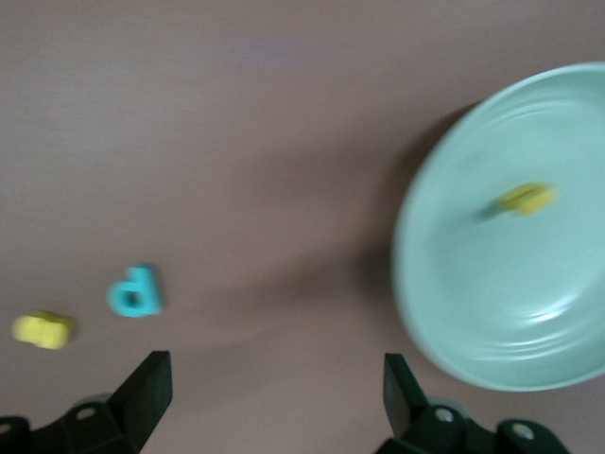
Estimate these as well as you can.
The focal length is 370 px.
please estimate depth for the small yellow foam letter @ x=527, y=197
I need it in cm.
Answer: approx. 21 centimeters
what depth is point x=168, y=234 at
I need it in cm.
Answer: approx. 22 centimeters
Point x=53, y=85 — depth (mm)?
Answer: approx. 196 millimeters
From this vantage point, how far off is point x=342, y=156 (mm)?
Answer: approx. 216 millimeters
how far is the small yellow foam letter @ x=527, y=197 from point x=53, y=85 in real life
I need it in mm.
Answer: approx. 272 millimeters
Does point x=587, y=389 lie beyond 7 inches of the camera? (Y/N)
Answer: Y
